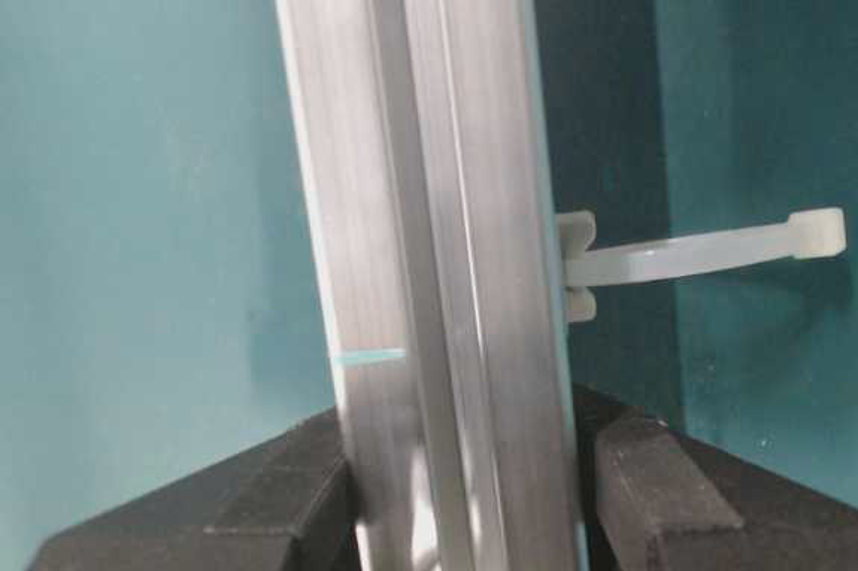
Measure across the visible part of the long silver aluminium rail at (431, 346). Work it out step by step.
Real size ≈ 2.7 cm
Opposite edges: (332, 357), (562, 332)
Size in the image = √((562 − 332)² + (357 − 332)²) = 231 px
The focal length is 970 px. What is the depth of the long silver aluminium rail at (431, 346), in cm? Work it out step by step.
Depth = focal length × real size ÷ size in the image = 970 × 2.7 ÷ 231 = 11.3 cm
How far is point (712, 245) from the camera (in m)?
0.13
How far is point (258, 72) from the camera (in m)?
0.15
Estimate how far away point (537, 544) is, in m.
0.12
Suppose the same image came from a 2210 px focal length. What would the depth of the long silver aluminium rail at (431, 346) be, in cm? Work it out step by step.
Depth = focal length × real size ÷ size in the image = 2210 × 2.7 ÷ 231 = 25.8 cm
